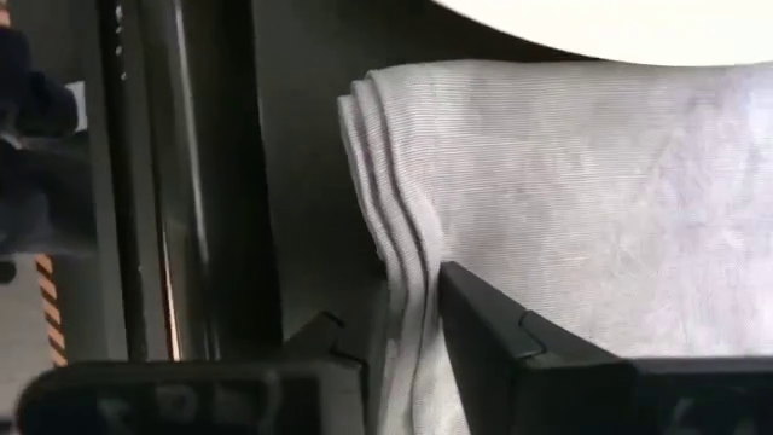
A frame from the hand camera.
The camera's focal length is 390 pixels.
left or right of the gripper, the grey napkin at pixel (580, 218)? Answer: right
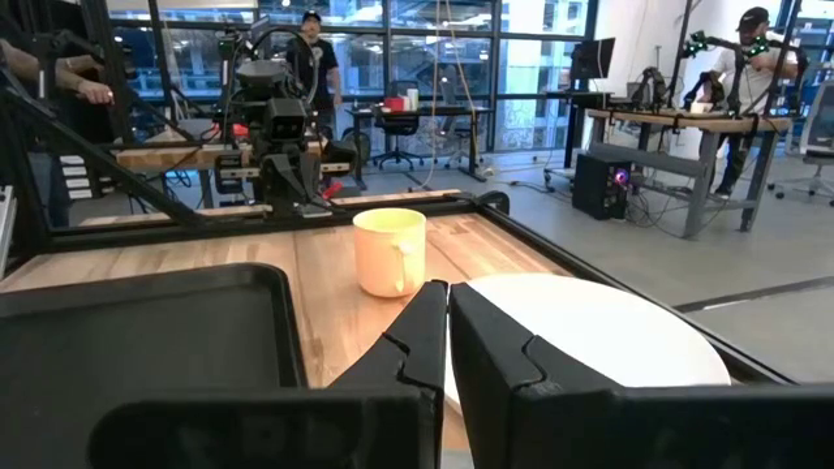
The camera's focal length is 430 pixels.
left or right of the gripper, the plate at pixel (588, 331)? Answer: right
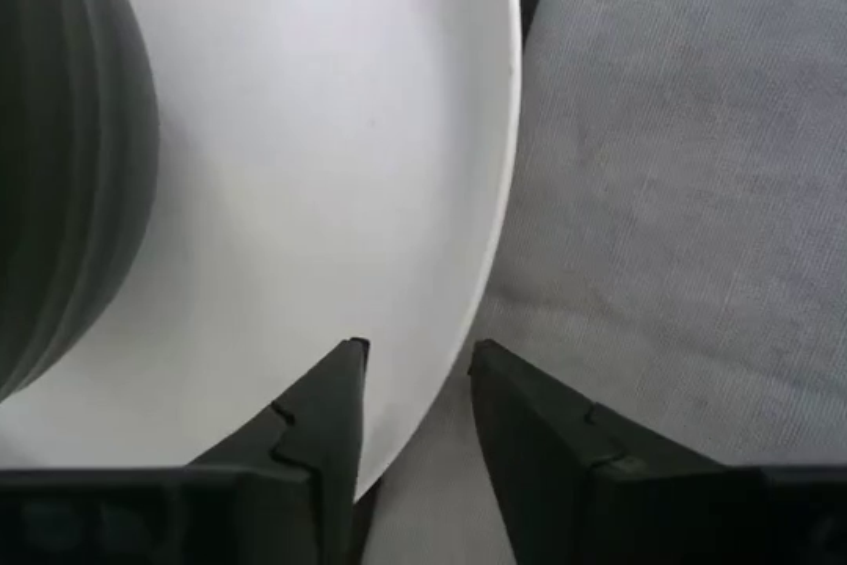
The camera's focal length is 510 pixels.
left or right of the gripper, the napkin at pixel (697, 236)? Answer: right
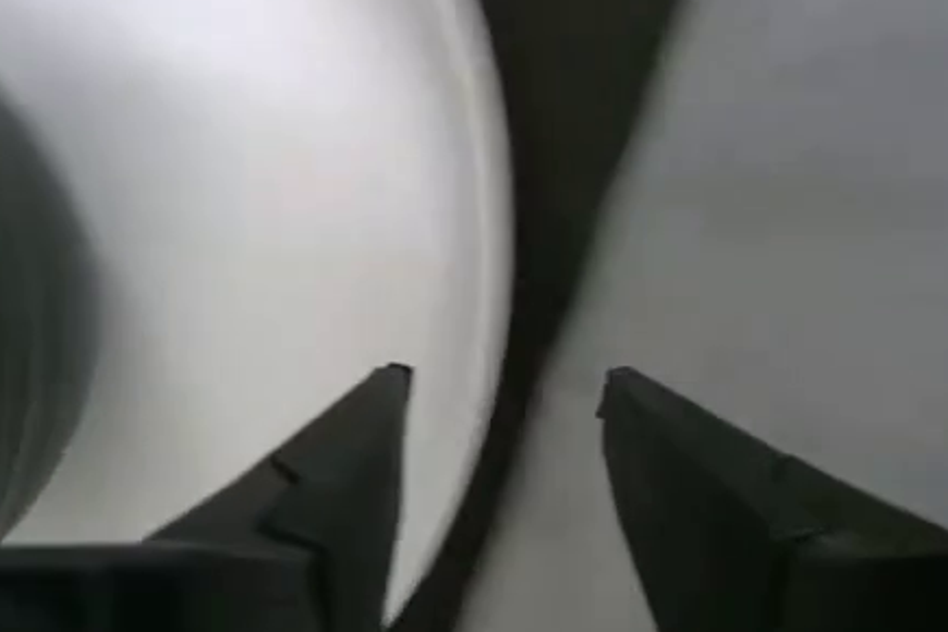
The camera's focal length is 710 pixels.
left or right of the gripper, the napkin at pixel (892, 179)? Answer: right
